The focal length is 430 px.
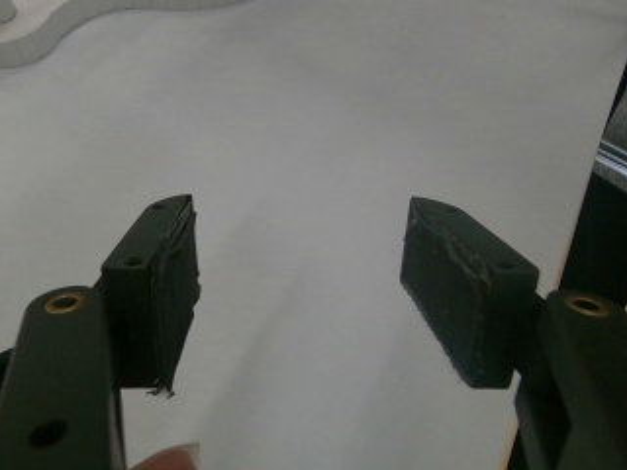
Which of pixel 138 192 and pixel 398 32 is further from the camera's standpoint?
pixel 398 32

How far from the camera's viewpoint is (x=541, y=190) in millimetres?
246

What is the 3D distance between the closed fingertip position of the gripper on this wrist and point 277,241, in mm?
91

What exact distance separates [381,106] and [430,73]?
49 millimetres

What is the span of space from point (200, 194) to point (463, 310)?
0.145 m

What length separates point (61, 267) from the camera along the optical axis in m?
0.171

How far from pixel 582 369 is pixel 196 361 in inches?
5.31

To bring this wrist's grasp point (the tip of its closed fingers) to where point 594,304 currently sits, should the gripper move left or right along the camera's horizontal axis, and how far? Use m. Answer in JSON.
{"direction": "right", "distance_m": 0.055}

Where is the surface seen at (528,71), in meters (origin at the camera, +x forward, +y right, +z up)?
(0.295, 0.142, 0.109)

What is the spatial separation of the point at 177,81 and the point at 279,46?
0.070m

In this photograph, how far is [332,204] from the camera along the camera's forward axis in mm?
213

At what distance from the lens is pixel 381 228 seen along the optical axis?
21.2 cm

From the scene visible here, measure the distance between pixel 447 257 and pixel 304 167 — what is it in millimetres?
136

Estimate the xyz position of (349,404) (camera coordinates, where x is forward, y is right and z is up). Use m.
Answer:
(0.170, 0.014, -0.067)

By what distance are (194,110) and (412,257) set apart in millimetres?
159

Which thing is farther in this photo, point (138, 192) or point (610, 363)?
point (138, 192)

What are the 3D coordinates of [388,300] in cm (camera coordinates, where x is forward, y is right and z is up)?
(19.5, 3.3, -2.9)

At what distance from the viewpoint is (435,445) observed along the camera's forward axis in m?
0.169

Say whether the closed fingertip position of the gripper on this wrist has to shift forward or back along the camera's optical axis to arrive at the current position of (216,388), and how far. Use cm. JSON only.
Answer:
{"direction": "forward", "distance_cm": 5.4}

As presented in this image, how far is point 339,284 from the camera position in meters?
0.193

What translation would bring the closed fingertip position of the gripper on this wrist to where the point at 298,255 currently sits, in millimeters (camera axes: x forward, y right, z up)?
(89, -2, -14)

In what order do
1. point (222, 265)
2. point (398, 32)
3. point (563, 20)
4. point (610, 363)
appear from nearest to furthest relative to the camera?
point (610, 363)
point (222, 265)
point (398, 32)
point (563, 20)

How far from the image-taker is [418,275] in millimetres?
111

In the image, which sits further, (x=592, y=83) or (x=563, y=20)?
(x=563, y=20)

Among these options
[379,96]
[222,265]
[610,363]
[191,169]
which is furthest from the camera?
[379,96]

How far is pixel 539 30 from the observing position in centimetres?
32.2

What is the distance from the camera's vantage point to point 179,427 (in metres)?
0.153
